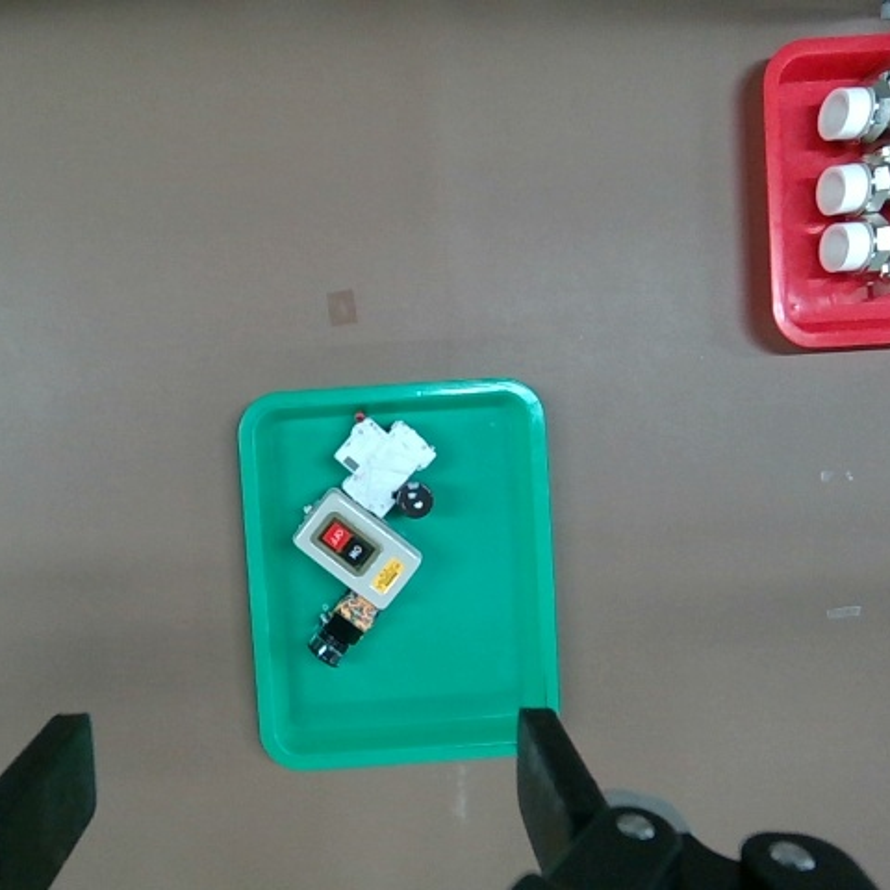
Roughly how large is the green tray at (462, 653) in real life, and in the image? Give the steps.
Real span ≈ 32.8 cm
Edges: (389, 387), (413, 761)
Span in pixels = √((413 - 389)² + (761 - 387)²) = 375 px
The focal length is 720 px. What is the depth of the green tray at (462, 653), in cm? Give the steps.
Depth = focal length · real span / span in pixels = 720 · 32.8 / 375 = 63.0 cm
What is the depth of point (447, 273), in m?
0.64
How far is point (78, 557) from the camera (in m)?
0.64
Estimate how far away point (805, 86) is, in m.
0.63
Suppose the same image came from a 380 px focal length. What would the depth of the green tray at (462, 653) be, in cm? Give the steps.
Depth = focal length · real span / span in pixels = 380 · 32.8 / 375 = 33.2 cm
